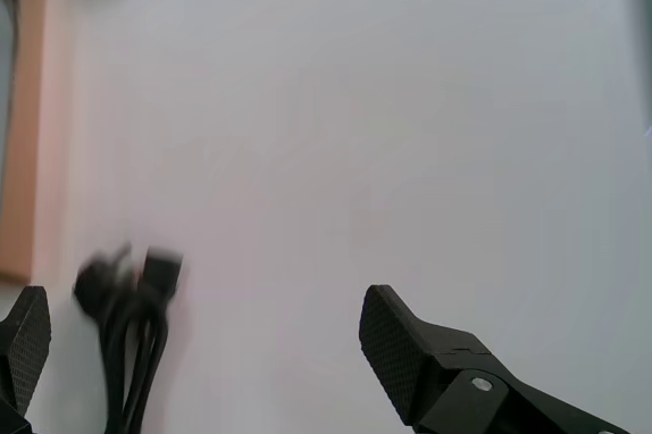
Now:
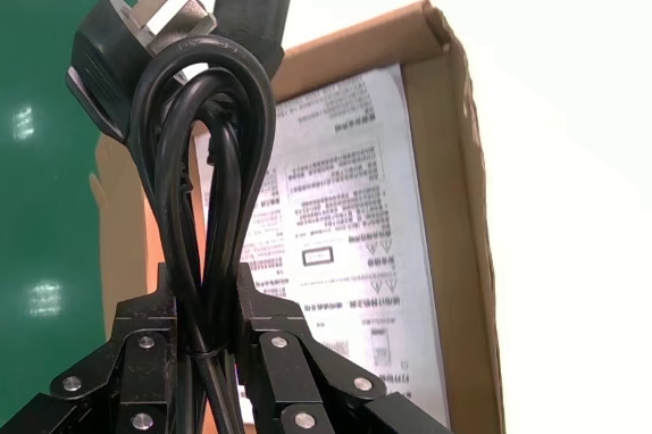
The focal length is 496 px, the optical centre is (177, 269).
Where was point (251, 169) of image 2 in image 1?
moved
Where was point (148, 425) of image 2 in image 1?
on the gripper
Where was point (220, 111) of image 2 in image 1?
moved
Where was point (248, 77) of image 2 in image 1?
moved
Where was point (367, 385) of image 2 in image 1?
on the gripper
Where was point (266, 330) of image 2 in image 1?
on the gripper
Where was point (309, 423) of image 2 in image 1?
on the gripper
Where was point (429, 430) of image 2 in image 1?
on the gripper
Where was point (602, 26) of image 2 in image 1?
out of view
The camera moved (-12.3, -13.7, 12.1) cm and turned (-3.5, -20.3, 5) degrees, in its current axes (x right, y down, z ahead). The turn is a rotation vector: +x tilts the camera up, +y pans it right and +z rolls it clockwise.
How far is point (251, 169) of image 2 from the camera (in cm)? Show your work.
Same point in image 1: it moved, so can't triangulate
Estimated depth ≈ 13.4 cm
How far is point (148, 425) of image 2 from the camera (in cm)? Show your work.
Same point in image 1: it moves with the camera, so can't triangulate
Estimated depth ≈ 9.3 cm
